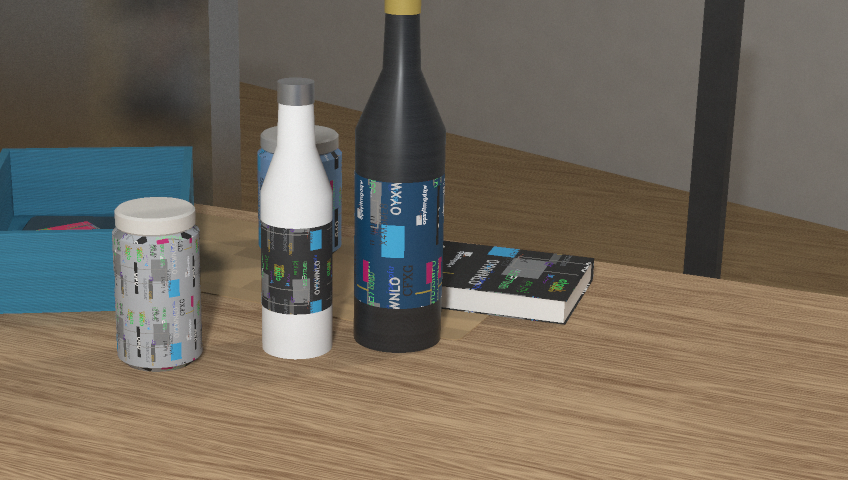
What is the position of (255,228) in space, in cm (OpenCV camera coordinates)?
(-17.9, -1.2, 159.0)

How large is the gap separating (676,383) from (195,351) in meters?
0.396

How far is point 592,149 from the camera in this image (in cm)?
513.2

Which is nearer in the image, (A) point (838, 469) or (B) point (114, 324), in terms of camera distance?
(A) point (838, 469)

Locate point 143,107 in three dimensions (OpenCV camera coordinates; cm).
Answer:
(-54.8, -25.9, 291.8)

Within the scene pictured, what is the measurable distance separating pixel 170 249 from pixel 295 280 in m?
0.109

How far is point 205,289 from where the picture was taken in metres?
1.407

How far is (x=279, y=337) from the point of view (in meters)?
1.250

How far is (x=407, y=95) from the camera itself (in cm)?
121.4

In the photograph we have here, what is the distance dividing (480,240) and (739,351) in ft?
10.062

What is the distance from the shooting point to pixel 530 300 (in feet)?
4.410

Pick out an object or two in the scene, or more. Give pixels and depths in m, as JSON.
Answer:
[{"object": "book", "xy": [513, 282], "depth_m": 1.376}, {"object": "bottle", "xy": [296, 233], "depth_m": 1.219}]

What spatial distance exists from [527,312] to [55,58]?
6.110ft

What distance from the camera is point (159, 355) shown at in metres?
1.211

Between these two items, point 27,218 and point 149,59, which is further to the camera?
point 149,59

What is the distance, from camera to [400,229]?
1.234 m

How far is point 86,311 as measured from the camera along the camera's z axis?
134.5 centimetres

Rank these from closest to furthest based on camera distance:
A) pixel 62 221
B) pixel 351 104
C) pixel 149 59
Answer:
1. pixel 62 221
2. pixel 149 59
3. pixel 351 104
